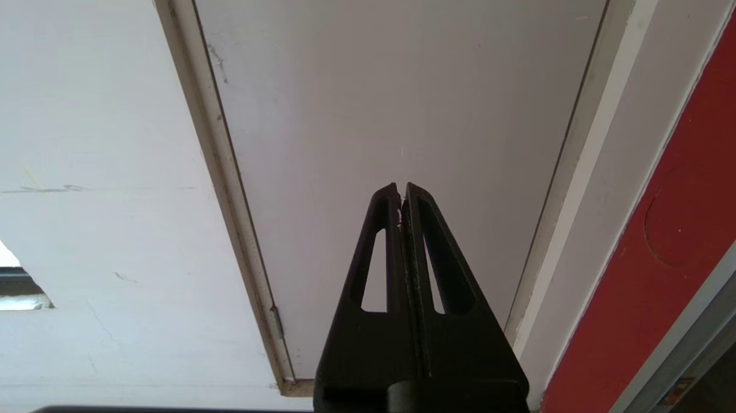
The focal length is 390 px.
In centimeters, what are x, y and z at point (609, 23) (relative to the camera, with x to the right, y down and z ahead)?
(29.5, -22.5, 48.8)

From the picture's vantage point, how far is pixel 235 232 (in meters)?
0.675

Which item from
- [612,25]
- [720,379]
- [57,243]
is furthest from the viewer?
[57,243]

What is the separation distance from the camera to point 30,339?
33.26 inches

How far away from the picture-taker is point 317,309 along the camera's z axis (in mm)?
812

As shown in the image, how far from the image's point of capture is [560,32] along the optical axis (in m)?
0.493

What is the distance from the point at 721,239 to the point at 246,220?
652 millimetres

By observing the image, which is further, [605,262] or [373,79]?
[605,262]

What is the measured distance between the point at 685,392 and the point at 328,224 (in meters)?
0.610

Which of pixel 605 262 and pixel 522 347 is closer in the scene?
pixel 605 262

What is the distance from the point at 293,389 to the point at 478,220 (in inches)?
25.93

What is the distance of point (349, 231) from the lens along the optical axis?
2.241 feet

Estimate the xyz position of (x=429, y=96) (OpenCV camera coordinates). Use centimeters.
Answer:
(8.2, -15.0, 54.1)

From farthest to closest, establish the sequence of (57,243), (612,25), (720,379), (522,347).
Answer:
(522,347), (57,243), (720,379), (612,25)

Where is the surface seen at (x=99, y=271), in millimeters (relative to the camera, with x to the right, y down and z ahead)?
(-494, 120, 709)

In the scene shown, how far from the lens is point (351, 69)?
51.8cm

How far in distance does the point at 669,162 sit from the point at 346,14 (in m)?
0.469

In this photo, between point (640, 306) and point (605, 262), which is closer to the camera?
point (640, 306)

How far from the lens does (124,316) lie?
0.787 m

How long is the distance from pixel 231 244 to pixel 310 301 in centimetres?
21.7

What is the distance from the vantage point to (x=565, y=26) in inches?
19.28

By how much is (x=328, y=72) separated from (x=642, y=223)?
508mm

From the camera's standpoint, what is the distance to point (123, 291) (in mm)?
740
